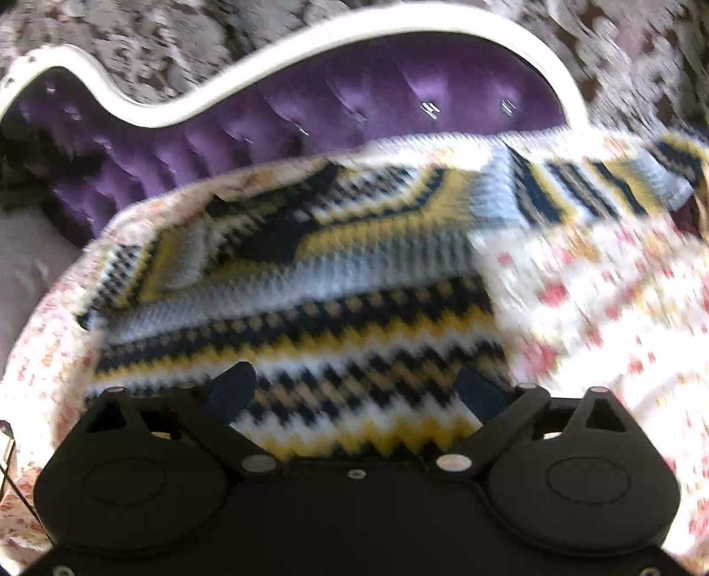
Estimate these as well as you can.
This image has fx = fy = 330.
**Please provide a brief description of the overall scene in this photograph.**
A patterned knitted sweater is laid out on a bed with floral bedding. Behind it stands a tufted headboard with a curved frame, set against an ornately patterned backdrop. Parts of a dark gripper are visible in the foreground.

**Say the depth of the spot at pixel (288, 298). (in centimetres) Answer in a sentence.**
Along the camera's viewing axis, the spot at pixel (288, 298) is 25.5 cm out.

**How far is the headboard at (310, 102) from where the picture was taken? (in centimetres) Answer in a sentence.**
The headboard at (310, 102) lies at roughly 37.9 cm from the camera.

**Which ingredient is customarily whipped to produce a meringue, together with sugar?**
Egg whites.

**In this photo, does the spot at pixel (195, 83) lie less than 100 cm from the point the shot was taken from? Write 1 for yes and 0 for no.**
1

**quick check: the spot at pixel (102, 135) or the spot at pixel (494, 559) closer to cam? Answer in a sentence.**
In the comparison between the spot at pixel (102, 135) and the spot at pixel (494, 559), the closer to the camera is the spot at pixel (494, 559).

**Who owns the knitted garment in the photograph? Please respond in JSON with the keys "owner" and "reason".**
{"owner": null, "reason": "The owner of the garment cannot be determined from the photograph."}

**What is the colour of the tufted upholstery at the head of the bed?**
The tufted upholstery is purple.

